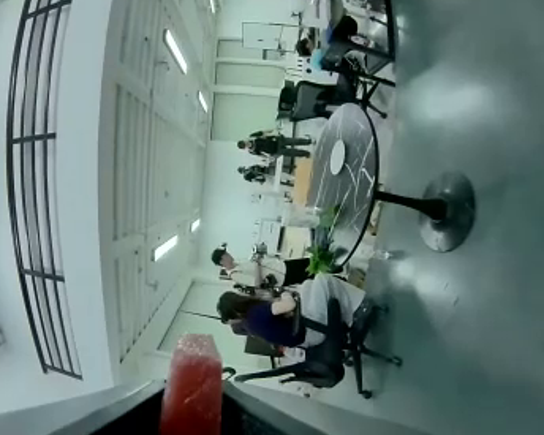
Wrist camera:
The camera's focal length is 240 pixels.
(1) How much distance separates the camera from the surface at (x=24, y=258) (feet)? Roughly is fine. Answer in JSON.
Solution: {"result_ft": 6}
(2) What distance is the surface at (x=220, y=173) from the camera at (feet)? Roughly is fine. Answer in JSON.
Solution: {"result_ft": 22}
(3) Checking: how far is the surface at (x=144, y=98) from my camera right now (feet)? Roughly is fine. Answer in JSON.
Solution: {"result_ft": 10}
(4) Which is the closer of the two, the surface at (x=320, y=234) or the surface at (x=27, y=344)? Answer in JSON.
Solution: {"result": "surface at (x=320, y=234)"}
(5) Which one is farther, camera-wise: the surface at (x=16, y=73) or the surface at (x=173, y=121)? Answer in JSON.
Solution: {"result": "surface at (x=173, y=121)"}
